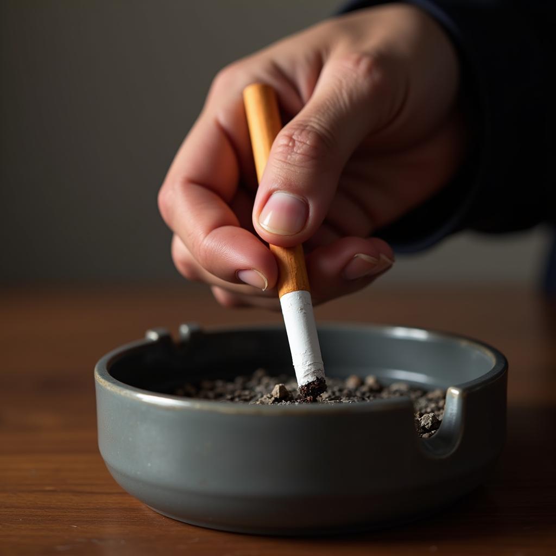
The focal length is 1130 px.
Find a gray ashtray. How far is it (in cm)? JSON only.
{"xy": [298, 438], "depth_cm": 33.2}
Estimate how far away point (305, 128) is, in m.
0.414
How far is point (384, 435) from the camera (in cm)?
33.5
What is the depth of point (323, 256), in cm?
43.8
